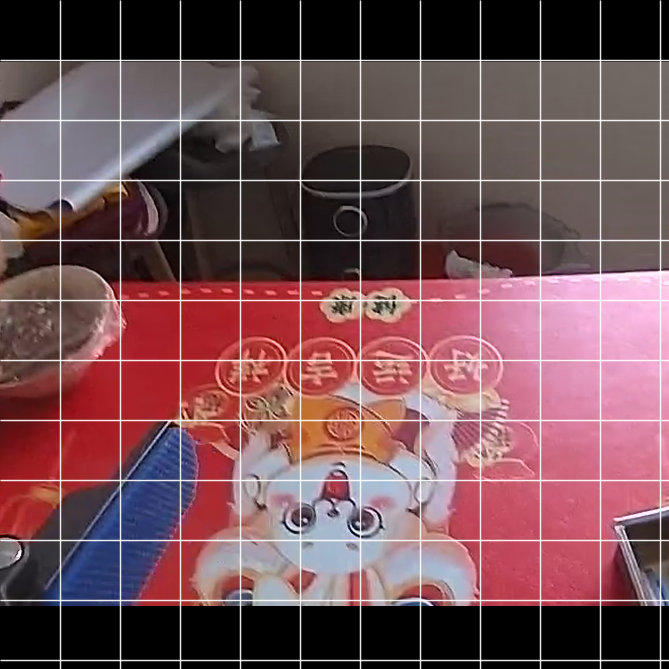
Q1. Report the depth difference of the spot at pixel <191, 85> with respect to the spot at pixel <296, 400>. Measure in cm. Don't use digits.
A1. Fifty-six centimetres.

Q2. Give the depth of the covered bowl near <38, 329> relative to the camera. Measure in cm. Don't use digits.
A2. Sixty-two centimetres.

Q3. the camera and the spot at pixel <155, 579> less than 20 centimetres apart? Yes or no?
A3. No.

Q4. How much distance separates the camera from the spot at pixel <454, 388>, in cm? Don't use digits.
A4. Fifty-nine centimetres.

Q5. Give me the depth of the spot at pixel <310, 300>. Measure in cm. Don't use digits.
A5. Seventy-two centimetres.

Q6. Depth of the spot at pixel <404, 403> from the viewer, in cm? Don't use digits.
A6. Fifty-eight centimetres.

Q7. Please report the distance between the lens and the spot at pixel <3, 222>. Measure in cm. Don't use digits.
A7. Eighty-five centimetres.

